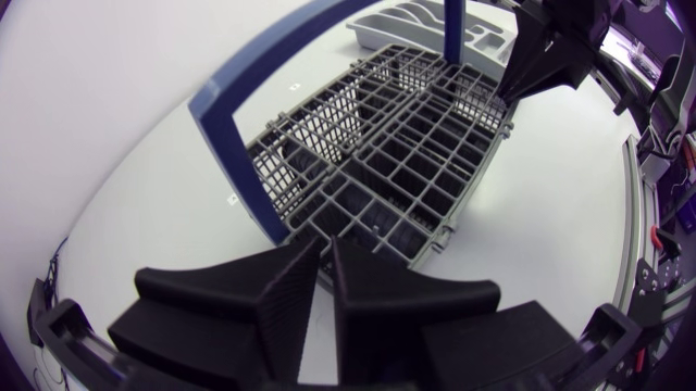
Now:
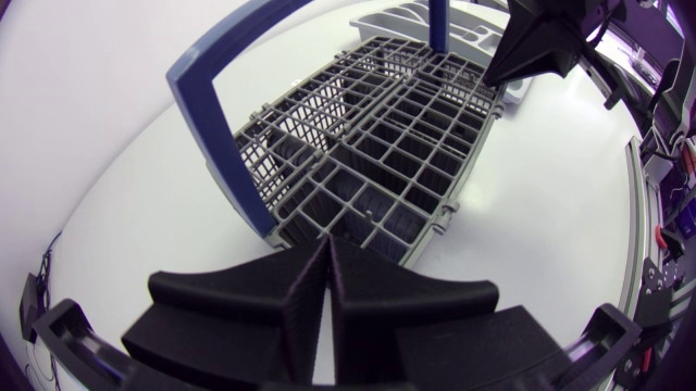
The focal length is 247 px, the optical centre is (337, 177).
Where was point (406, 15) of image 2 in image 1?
[402, 16]
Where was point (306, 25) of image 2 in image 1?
hidden
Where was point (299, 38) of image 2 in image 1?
hidden
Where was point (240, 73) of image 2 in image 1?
hidden
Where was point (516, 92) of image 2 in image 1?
hidden
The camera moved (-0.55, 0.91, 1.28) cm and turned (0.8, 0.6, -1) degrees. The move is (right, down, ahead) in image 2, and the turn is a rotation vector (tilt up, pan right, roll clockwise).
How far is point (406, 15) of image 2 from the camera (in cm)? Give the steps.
Match in image 1: (402, 16)
Lens distortion: too large to triangulate
Depth by eye ≈ 46.6 cm
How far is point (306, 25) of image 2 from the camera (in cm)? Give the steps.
Match in image 1: hidden, so can't triangulate
Depth by eye ≈ 60.2 cm
